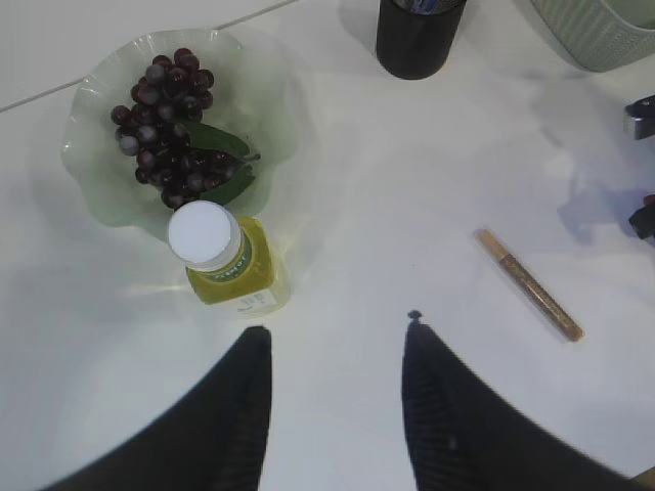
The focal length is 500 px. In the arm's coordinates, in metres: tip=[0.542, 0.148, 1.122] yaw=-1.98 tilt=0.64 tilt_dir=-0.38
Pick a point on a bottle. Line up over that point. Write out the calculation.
Bottle: pixel (223, 261)
Spot straight below the gripper: (340, 365)
Error right in the image ≈ -0.069 m
Error up in the image ≈ 0.059 m
Image right, in the arm's axes = (cos(yaw), sin(yaw)) = (cos(-1.98), sin(-1.98)) = (-0.398, -0.917)
Image up, in the arm's axes = (-sin(yaw), cos(yaw)) = (0.917, -0.398)
Move = error right × image right + error up × image up = -0.069 × (-0.398, -0.917) + 0.059 × (0.917, -0.398) = (0.082, 0.040) m
Target = tip + move = (0.542, 0.148) + (0.082, 0.040) = (0.624, 0.188) m
Length of the move = √(0.082² + 0.040²) = 0.091 m
Already lined up (within 0.02 m)? 0.091 ≥ 0.02, so no
